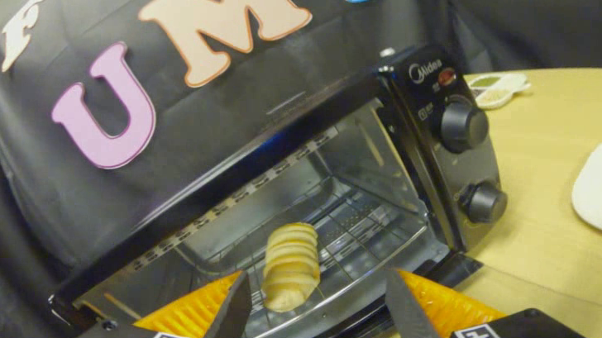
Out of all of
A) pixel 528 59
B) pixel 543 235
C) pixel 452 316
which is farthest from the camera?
pixel 528 59

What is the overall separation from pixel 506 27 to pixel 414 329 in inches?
40.32

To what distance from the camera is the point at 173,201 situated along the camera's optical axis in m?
0.116

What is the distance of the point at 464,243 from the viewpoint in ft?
0.582

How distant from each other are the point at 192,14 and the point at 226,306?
704 mm

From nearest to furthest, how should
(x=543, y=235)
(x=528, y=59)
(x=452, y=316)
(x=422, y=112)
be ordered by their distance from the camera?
(x=452, y=316) < (x=422, y=112) < (x=543, y=235) < (x=528, y=59)

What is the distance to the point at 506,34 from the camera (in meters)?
0.606

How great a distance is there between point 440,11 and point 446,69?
32.84 inches

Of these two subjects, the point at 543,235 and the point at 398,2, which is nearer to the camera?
the point at 543,235

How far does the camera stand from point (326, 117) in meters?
0.130

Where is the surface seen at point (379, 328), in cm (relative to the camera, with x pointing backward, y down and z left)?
(-17.0, 14.3, -5.9)

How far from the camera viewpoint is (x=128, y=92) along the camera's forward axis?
1.800 ft

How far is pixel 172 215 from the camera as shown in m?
0.116

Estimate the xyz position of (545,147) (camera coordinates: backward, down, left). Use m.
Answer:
(-0.246, -0.033, -0.318)

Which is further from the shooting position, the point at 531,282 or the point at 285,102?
the point at 285,102

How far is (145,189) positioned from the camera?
61.8 cm

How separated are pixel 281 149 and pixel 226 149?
0.538 metres

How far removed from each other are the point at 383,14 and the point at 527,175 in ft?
2.114

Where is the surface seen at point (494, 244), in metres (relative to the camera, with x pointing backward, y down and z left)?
(-0.201, 0.083, -0.183)

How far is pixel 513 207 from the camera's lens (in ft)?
0.715

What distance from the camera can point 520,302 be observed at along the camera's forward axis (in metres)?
0.134

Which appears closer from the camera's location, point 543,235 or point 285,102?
point 543,235

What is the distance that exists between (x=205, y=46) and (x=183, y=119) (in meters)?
0.208
